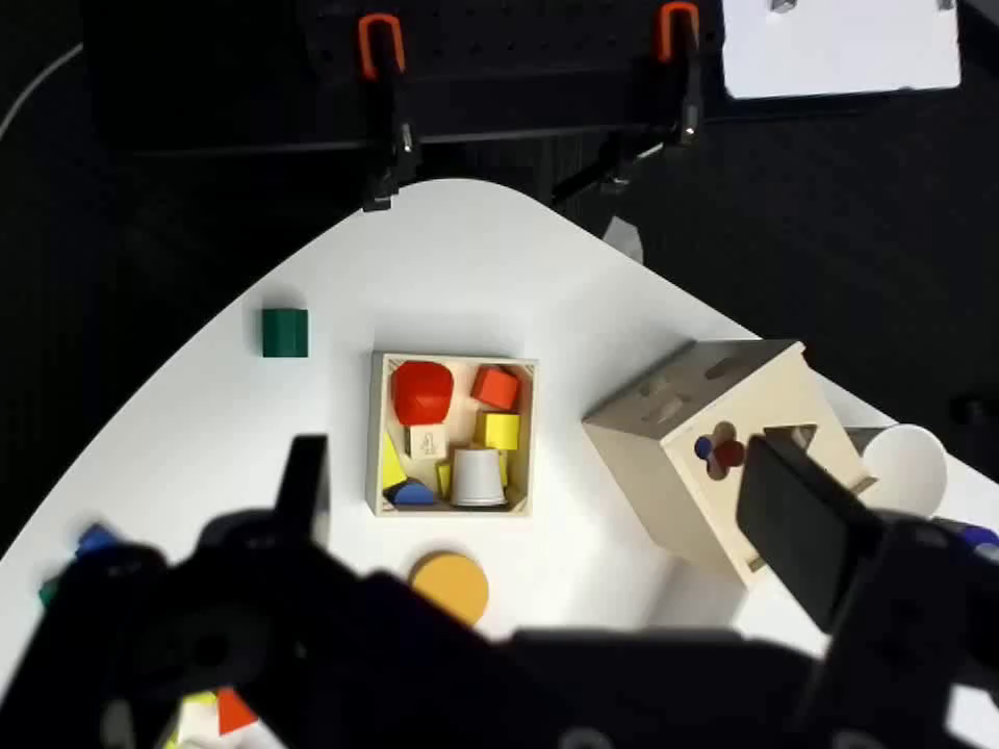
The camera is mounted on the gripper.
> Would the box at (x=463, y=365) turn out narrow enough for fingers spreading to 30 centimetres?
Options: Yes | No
Yes
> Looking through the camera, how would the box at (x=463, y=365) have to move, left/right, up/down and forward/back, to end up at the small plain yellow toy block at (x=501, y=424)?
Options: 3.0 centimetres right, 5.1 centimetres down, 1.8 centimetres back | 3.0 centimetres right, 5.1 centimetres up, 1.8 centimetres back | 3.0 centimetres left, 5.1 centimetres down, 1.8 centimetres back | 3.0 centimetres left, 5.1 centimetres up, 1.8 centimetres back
3.0 centimetres right, 5.1 centimetres down, 1.8 centimetres back
